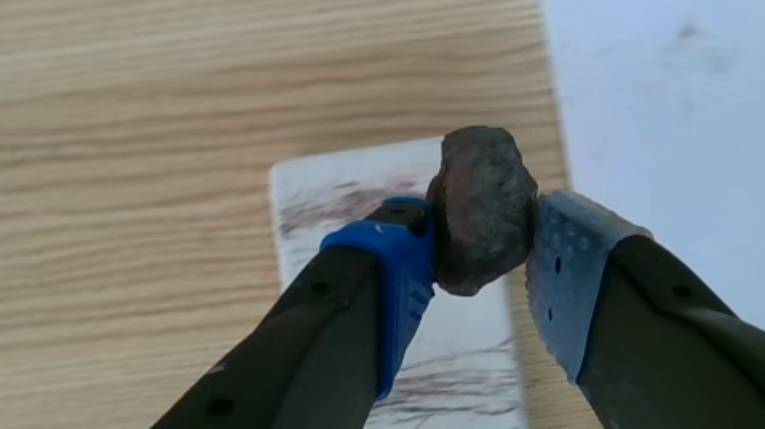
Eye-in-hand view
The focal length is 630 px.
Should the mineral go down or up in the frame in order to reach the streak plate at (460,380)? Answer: Down
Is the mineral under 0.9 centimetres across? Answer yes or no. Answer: No
